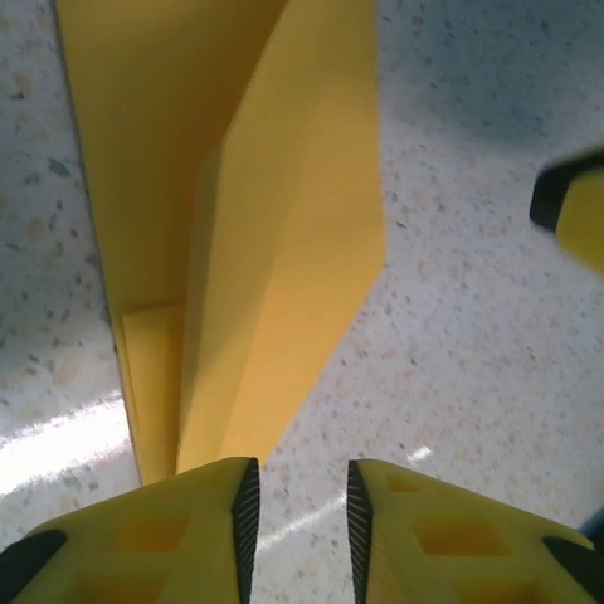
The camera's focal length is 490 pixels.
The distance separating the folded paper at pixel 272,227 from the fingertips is 7.5 centimetres.
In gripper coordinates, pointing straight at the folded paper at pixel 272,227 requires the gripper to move up.
